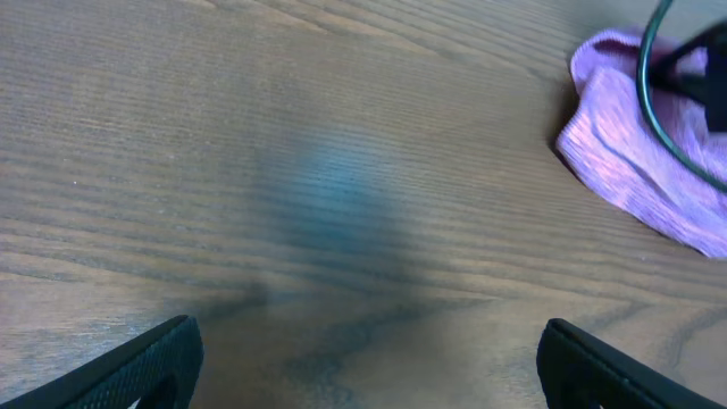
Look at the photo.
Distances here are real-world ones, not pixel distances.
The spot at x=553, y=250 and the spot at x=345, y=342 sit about 144 mm from each other.
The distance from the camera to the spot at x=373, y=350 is 174 mm.
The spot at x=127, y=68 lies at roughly 201 mm from the camera.
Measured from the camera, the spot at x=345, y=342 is 172 mm away.
